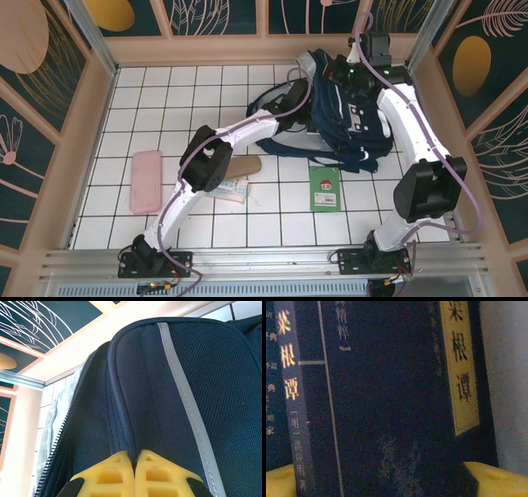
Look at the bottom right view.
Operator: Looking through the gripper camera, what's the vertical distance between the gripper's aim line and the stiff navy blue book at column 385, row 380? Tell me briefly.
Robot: 1.4 in up in the wrist view.
